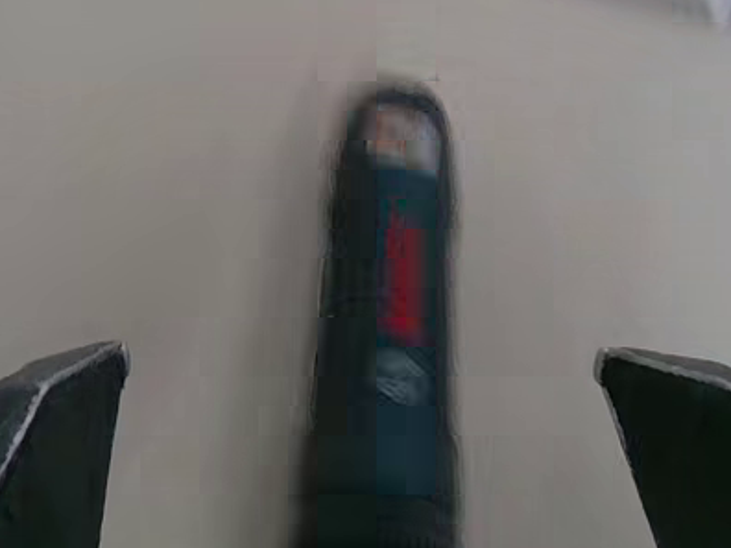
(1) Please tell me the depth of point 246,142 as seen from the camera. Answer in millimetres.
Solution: It's about 259 millimetres away.
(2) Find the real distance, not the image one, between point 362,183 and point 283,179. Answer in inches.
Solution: I'd say 1.7 inches.
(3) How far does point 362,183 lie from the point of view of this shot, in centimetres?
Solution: That's 21.9 centimetres.
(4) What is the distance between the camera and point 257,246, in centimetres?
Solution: Approximately 23.3 centimetres.
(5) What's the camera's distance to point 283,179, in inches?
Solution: Maybe 9.9 inches.
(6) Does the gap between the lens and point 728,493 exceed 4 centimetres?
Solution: yes
